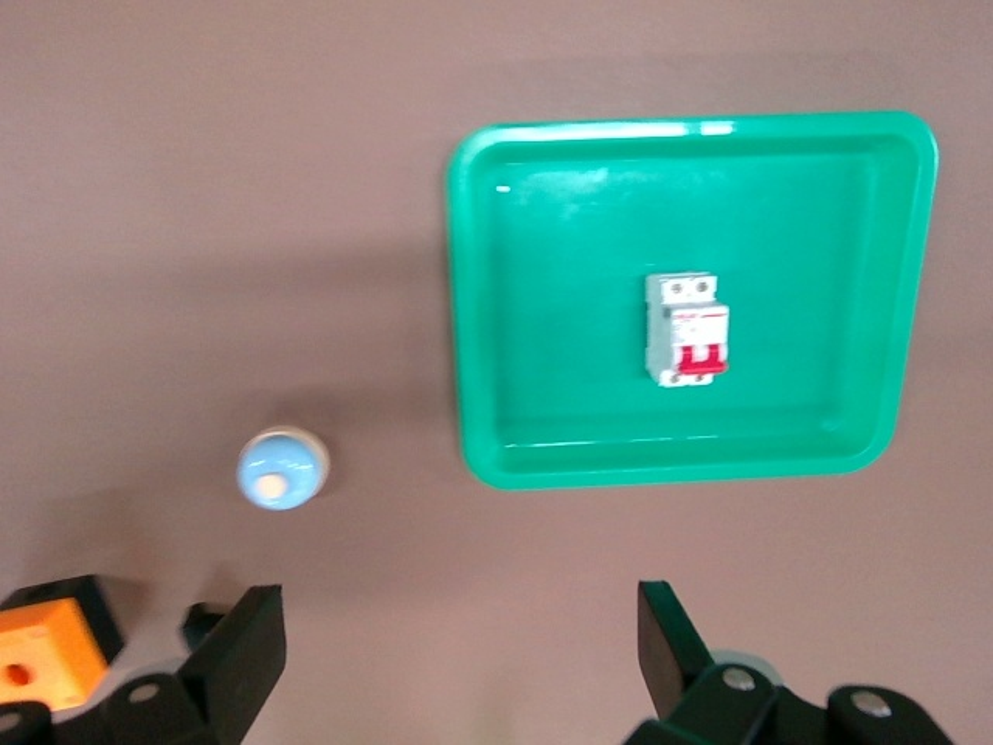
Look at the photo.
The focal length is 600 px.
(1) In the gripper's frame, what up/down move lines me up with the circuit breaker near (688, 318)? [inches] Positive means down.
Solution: -2.7
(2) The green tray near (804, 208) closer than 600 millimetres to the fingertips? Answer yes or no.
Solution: yes
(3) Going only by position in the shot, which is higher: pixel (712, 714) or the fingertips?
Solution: the fingertips
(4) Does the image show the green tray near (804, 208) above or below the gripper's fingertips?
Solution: above
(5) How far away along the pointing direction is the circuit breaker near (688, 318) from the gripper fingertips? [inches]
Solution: 9.3
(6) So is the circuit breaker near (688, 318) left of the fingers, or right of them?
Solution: right
